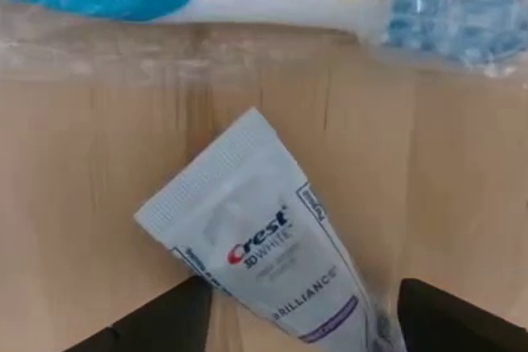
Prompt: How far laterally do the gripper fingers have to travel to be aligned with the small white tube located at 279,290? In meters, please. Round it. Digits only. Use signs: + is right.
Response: -0.01

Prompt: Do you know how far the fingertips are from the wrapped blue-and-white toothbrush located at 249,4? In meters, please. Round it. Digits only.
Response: 0.07

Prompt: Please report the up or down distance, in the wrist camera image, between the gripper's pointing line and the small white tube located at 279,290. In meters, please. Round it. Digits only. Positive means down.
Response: -0.01

